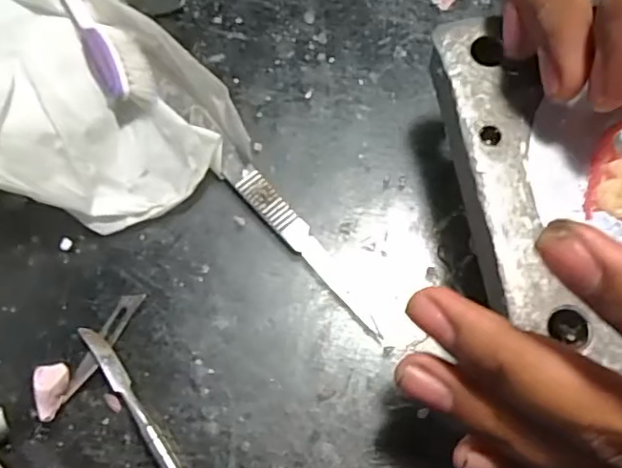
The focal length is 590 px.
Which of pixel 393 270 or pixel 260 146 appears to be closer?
pixel 393 270

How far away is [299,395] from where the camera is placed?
183 mm

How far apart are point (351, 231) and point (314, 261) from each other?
1.7cm

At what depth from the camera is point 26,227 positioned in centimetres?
20.5

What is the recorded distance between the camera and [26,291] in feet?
0.65

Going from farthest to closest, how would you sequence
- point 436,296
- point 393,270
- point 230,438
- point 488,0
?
1. point 488,0
2. point 393,270
3. point 230,438
4. point 436,296

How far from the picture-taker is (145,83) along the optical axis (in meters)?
0.21

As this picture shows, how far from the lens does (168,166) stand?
21.2 cm

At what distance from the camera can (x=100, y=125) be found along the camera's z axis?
20.2cm

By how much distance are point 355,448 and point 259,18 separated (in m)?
0.17

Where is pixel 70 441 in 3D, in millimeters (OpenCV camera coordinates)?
(-73, 63, 178)

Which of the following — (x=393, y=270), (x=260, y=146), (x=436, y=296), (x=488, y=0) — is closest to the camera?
(x=436, y=296)

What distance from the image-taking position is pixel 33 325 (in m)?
0.19

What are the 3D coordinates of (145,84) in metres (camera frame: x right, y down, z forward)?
(-0.058, -0.052, 0.214)

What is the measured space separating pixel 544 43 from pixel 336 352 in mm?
108

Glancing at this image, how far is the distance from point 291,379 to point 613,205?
10.8 cm

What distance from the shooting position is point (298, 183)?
8.44 inches

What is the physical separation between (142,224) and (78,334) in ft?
0.14

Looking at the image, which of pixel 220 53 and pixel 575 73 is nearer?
pixel 575 73

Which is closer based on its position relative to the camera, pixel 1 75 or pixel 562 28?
pixel 562 28

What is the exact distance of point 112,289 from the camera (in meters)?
0.20

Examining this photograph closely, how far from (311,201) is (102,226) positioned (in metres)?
0.07

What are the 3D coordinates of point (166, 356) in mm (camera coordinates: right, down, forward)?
(-46, 39, 188)
